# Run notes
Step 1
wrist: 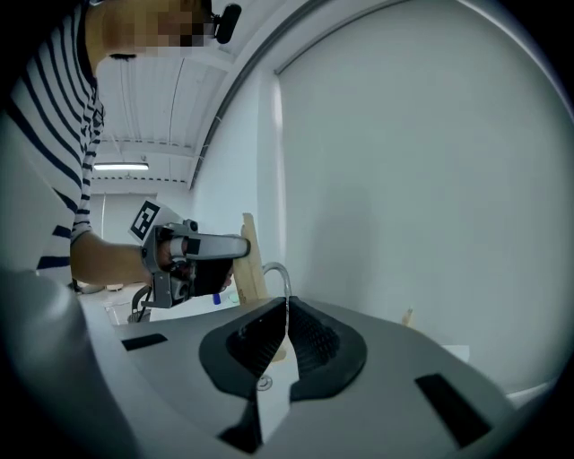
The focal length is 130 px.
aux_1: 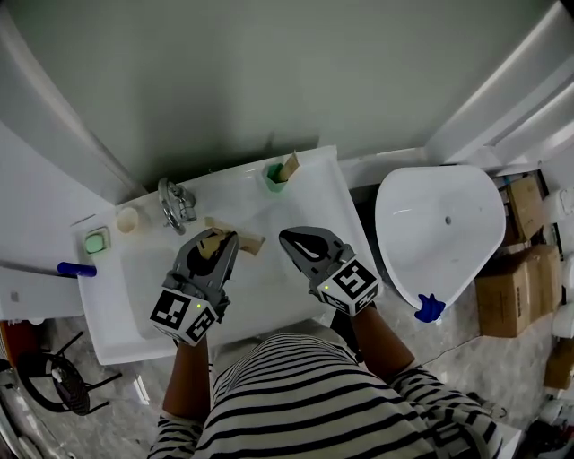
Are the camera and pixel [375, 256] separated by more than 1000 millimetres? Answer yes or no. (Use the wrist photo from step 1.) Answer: No
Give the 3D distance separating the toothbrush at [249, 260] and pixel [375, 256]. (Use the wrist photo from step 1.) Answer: About 423 millimetres
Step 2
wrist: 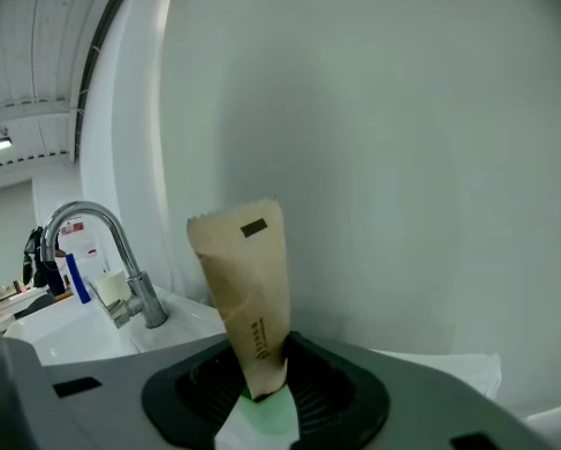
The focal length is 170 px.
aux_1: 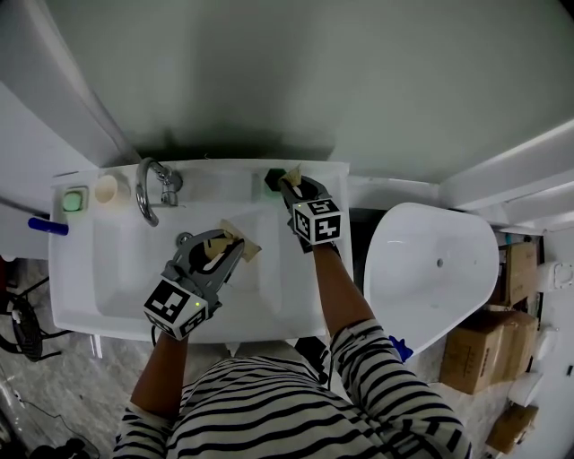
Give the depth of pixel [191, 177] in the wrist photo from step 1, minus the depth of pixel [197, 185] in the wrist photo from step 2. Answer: 2358 millimetres
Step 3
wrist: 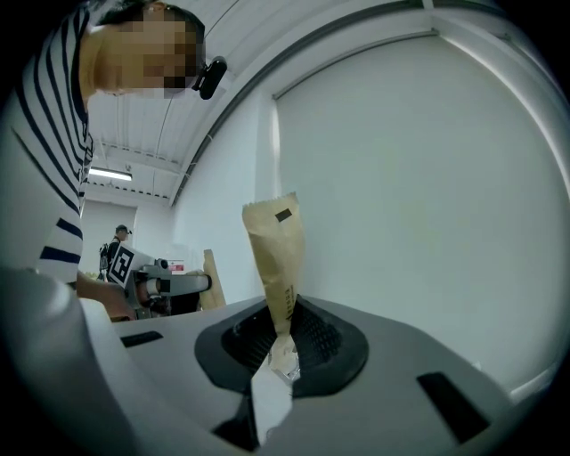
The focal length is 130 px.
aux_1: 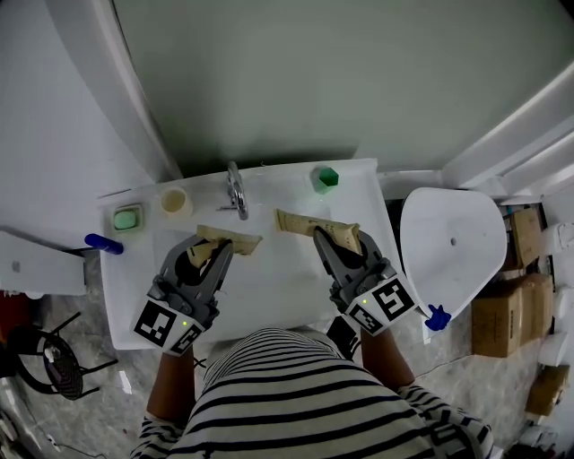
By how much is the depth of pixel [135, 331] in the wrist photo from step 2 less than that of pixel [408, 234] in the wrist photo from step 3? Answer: 103 millimetres
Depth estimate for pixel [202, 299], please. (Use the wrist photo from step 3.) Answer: About 174 millimetres
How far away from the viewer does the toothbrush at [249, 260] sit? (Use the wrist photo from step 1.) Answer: About 165 millimetres
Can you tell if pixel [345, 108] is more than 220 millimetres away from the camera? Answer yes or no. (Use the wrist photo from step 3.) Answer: Yes
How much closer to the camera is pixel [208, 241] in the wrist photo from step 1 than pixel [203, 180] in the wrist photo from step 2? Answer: 262 millimetres
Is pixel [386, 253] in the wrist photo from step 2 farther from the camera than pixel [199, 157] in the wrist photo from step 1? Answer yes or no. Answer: No
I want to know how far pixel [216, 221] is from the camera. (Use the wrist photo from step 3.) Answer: About 866 millimetres
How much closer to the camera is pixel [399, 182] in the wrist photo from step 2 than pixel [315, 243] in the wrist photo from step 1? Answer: 360 millimetres
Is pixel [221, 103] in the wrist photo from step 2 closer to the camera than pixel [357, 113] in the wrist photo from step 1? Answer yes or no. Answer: Yes
